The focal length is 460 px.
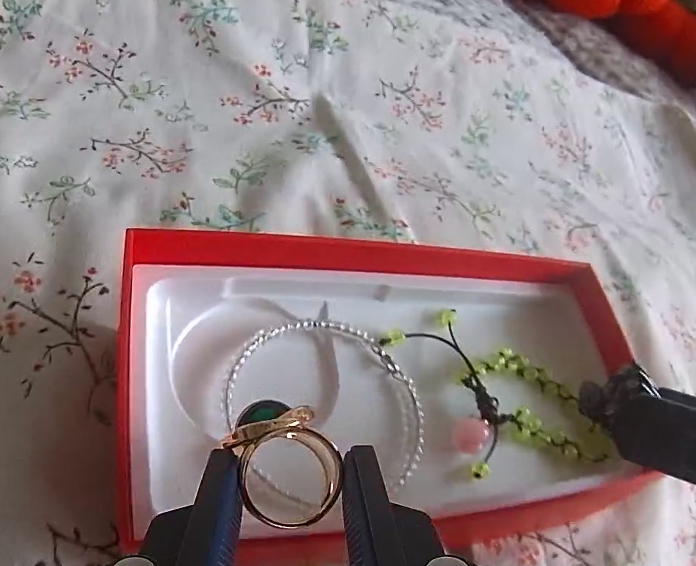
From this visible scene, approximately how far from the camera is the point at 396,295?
194 millimetres

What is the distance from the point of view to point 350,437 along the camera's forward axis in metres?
0.16

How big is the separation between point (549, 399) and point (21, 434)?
18.2cm

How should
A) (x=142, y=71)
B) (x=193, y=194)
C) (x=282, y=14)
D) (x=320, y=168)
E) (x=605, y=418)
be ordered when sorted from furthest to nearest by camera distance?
(x=282, y=14)
(x=142, y=71)
(x=320, y=168)
(x=193, y=194)
(x=605, y=418)

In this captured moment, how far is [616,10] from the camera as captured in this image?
0.69 m

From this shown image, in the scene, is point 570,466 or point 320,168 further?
point 320,168

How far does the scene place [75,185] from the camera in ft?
0.74

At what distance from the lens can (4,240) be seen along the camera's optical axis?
191 mm

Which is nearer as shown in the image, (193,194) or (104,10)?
(193,194)

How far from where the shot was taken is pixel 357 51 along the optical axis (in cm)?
38.0

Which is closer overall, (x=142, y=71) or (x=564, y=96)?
(x=142, y=71)

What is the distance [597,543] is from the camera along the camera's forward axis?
7.77 inches

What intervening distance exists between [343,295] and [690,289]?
1.021 feet

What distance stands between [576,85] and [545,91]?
0.187ft

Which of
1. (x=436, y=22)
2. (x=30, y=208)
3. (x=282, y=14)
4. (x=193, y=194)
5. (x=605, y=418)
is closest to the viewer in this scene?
(x=605, y=418)

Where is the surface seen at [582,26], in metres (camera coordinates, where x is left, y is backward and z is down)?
(-0.351, -0.705, -0.378)

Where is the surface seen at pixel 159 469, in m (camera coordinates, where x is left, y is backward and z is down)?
(0.048, -0.131, 0.048)

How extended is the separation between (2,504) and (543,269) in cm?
20.9

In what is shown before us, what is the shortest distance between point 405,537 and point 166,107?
292mm

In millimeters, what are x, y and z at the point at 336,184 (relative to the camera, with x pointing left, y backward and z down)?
(6, -289, -52)

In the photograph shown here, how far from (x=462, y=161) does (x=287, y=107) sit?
0.12 m

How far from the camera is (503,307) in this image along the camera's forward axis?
20.8 cm

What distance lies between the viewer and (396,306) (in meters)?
0.19
